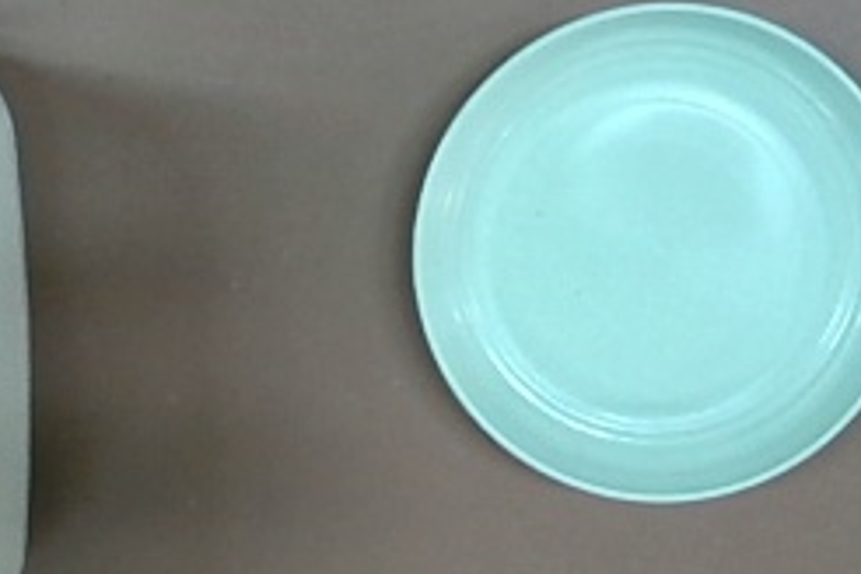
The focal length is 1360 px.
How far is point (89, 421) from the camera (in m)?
0.567
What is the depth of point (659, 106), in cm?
54.1
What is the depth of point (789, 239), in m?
0.547
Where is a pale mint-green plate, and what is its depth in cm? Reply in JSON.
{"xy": [666, 236], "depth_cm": 54.9}
